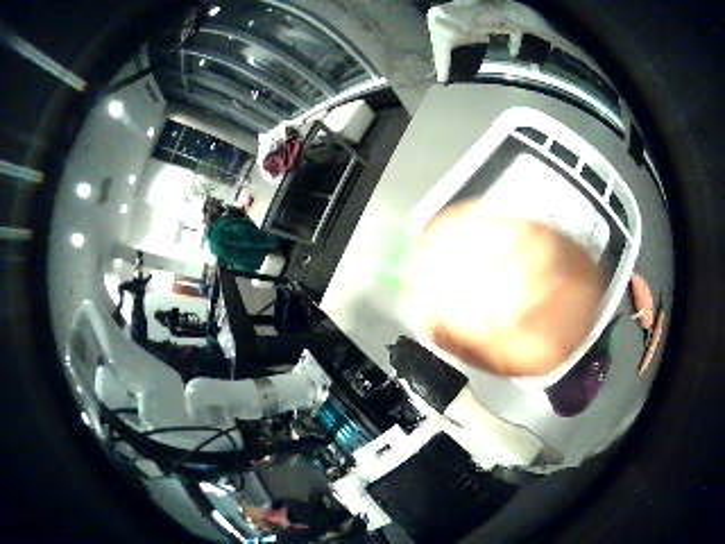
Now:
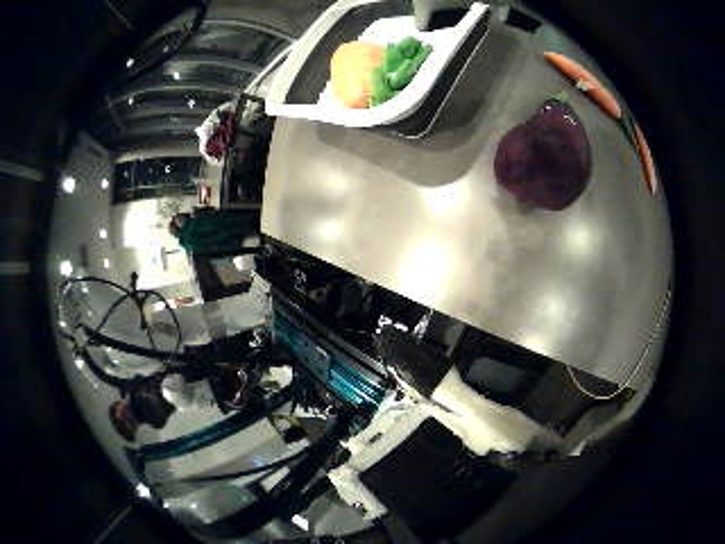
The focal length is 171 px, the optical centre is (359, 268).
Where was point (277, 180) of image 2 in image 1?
[357, 273]
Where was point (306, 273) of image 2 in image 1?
[368, 380]
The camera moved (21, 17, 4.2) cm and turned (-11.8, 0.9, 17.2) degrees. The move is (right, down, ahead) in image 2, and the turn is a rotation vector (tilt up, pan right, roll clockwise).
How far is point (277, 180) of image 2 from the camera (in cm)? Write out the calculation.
In image 1: (357, 273)
Lens distortion: too large to triangulate
Estimated depth: about 42.1 cm
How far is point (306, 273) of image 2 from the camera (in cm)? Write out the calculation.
In image 1: (368, 380)
Lens distortion: too large to triangulate
Estimated depth: about 39.2 cm
